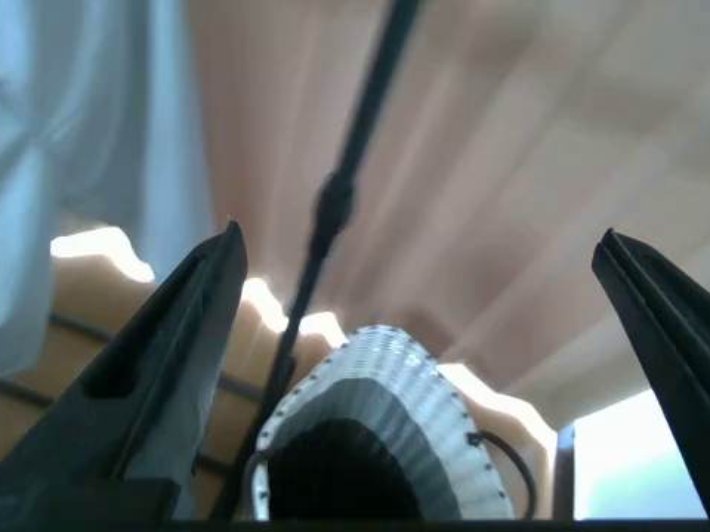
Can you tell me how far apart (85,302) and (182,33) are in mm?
661

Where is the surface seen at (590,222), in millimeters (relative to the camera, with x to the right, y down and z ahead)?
(332, -61, 651)

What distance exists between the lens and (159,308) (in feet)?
0.346

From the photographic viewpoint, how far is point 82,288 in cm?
102.1

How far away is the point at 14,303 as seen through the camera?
70.0 cm

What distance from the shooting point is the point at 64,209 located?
69.1cm

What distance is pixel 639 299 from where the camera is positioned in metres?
0.110

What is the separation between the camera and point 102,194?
0.744 m

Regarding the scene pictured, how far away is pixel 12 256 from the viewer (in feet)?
2.185

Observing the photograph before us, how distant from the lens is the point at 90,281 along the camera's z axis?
1.031 meters

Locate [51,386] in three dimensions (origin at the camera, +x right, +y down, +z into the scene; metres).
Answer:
(-0.561, 0.224, 0.926)

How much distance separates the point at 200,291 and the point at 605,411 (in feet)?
3.562

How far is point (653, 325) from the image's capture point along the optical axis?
0.350 feet

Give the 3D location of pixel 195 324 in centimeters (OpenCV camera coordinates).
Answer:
(-3.3, 1.2, 10.3)
